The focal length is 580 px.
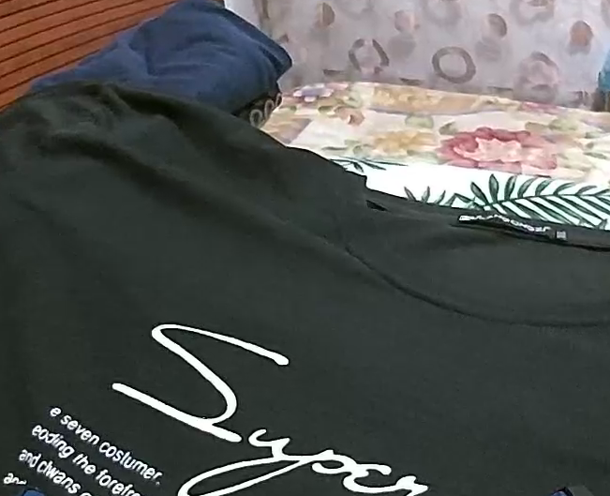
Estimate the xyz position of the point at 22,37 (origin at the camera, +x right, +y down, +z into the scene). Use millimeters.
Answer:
(-453, -357, 840)

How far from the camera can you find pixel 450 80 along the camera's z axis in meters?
2.024

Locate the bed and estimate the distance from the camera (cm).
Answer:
[582,154], 108.8 cm

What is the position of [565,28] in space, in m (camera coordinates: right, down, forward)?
(0.861, -0.761, 1.747)

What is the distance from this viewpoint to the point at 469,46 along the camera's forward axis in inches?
75.97

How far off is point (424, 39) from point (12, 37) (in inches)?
59.94

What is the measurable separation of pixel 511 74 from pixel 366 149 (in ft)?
3.401

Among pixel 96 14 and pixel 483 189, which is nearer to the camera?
pixel 483 189

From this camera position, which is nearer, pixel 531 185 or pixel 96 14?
pixel 531 185

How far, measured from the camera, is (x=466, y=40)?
192.7 centimetres

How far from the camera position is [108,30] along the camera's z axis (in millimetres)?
1031

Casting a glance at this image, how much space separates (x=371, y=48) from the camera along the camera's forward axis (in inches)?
82.44

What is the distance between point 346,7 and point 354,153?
115.0 centimetres

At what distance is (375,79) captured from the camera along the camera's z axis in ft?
7.068

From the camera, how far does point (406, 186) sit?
43.0 centimetres

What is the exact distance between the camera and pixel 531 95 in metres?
1.913

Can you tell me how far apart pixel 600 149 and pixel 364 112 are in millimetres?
545

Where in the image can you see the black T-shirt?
[394,436]
